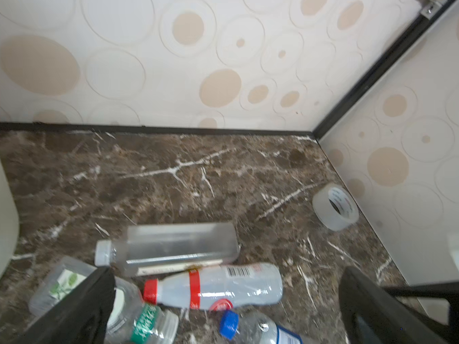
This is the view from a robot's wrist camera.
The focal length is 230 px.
**Question:** In the gripper's camera frame: up or down to point at the cap at [229, 324]?
**Answer:** Down, as the camera sees it.

**Question:** how far left-right is the cap at [229, 324] relative to the hand
**Answer:** Close to 0.3in to the right.

**Question:** Still short of the cap at [229, 324] after the jaws advance 3in straight ahead? Yes or no?
**Answer:** yes

